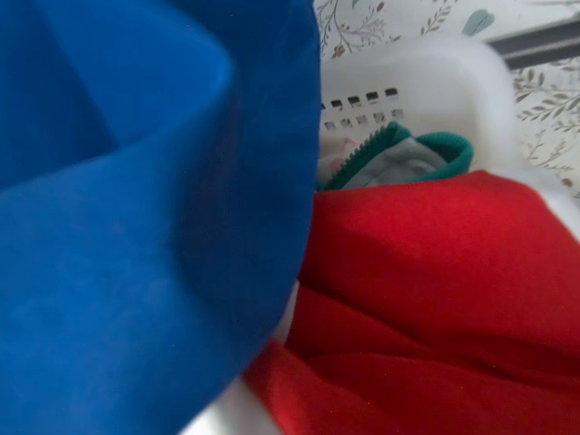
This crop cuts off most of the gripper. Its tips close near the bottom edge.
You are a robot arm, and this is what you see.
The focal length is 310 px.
1. Guess how far the teal jacket seen at [429, 150] is from the lens. Give it in m.
0.141 meters.
2. aligned with the white basket seen at [429, 71] within 0.04 meters?
No.
3. Compute the lateral displacement of the teal jacket seen at [429, 150] from the center of the fingertips. Give it in m.
Right 0.043 meters.
4. How far forward must the end effector still travel before its fingertips come level with the white basket seen at [429, 71] in m?
0.096 meters.
5. What's the tool-frame vertical offset between the gripper's line and the teal jacket seen at [429, 150] in m?
Up 0.061 meters.
